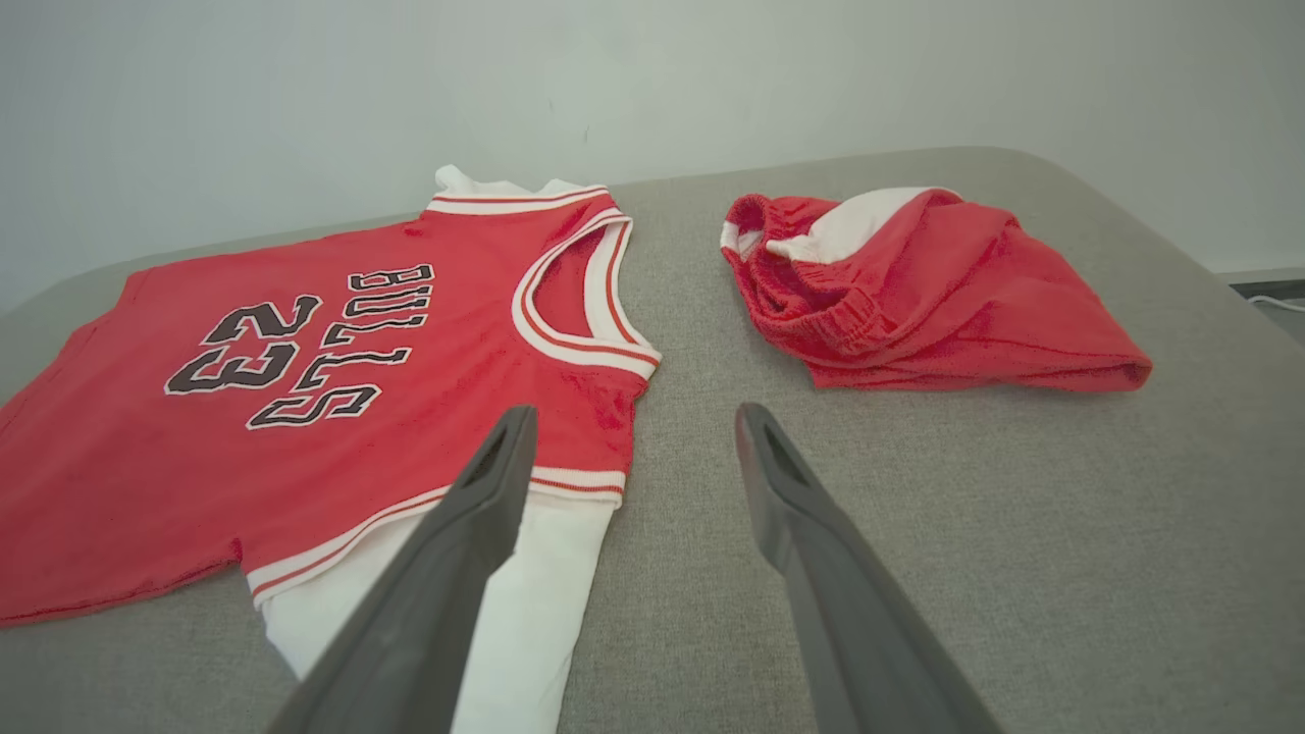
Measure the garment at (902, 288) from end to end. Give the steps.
True span ≈ 16.5 cm
Opposite edges: (738, 287), (1089, 290)
Span in the image = √((1089 − 738)² + (290 − 287)²) = 351 px
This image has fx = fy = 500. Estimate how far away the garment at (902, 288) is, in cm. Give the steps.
Depth = focal length × true span ÷ span in the image = 500 × 16.5 ÷ 351 = 23.5 cm
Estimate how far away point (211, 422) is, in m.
0.27
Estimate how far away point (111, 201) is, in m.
0.62
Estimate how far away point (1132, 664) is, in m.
0.15
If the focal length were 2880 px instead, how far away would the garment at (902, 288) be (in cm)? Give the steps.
Depth = focal length × true span ÷ span in the image = 2880 × 16.5 ÷ 351 = 135.4 cm
